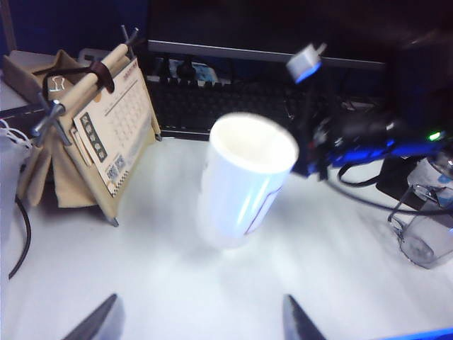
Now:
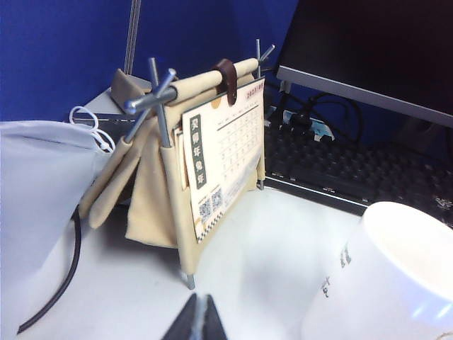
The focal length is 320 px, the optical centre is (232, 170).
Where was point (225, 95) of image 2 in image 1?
[104, 89]
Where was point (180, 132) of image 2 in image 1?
[75, 130]
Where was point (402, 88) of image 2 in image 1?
[250, 40]
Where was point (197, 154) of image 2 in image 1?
[93, 139]
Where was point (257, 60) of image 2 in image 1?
[126, 45]
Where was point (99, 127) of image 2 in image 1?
[10, 126]
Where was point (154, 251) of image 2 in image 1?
[84, 209]
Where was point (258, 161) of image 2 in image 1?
[151, 121]
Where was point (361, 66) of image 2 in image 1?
[214, 29]
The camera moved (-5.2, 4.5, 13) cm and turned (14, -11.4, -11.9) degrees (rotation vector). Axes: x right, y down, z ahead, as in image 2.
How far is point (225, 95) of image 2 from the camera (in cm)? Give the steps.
In image 1: (104, 89)
Lens distortion: small
Without the rotation = (104, 89) rotated by (-14, 11.4, 11.9) degrees = (186, 155)
Shift in y = 155 - 95 = 60 px
Pixels from centre = 155 - 170 = -15 px
Depth = (focal length * move down - pixels from centre * move ahead) / shift = (320 * 4.5 - (-15) * 13) / 60 = (1440 - (-195)) / 60 = 1635 / 60 = 27.2 cm
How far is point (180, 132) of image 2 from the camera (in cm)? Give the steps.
In image 1: (75, 130)
Lens distortion: small
Without the rotation = (75, 130) rotated by (-14, 11.4, 11.9) degrees = (152, 186)
Shift in y = 186 - 132 = 54 px
Pixels from centre = 186 - 170 = 16 px
Depth = (focal length * move down - pixels from centre * move ahead) / shift = (320 * 4.5 - 16 * 13) / 54 = (1440 - 208) / 54 = 1232 / 54 = 22.8 cm
